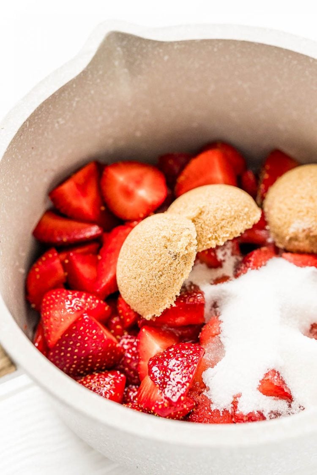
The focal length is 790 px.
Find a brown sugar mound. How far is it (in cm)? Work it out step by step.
Position in the image: (156, 262)
Opposite edges: (136, 311), (175, 215)
Span in the image = √((175 − 136)² + (311 − 215)²) = 104 px
Real span ≈ 4.6 cm
Distance = focal length × real span / span in the image = 790 × 4.6 / 104 = 34.9 cm
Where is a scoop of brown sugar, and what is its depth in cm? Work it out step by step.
Position in the image: (217, 213)
Opposite edges: (167, 210), (260, 215)
Span in the image = √((260 − 167)² + (215 − 210)²) = 93 px
Real span ≈ 4.3 cm
Distance = focal length × real span / span in the image = 790 × 4.3 / 93 = 36.5 cm
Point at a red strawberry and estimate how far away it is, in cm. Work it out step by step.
Position in the image: (110, 259)
Opposite edges: (99, 296), (121, 226)
Span in the image = √((121 − 99)² + (296 − 226)²) = 73 px
Real span ≈ 3.5 cm
Distance = focal length × real span / span in the image = 790 × 3.5 / 73 = 37.9 cm
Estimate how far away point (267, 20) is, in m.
0.44
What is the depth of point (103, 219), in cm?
39.9
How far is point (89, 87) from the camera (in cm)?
36.4
